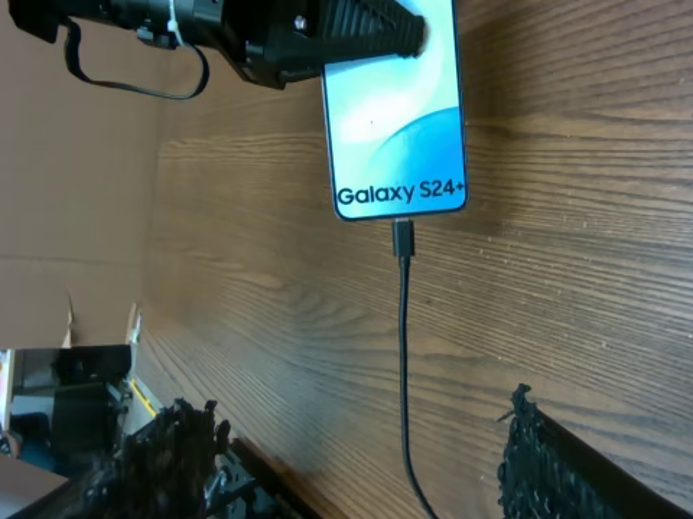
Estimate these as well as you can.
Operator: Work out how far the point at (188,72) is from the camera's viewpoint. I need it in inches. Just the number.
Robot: 30.3
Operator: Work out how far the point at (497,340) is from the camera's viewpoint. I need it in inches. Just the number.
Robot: 12.3
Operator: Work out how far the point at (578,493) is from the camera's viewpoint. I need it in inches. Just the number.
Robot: 2.6
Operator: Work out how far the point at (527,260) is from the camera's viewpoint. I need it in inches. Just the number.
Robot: 11.7
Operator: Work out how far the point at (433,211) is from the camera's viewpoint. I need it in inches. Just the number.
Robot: 10.2
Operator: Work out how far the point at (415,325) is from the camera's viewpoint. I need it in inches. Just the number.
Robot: 14.5
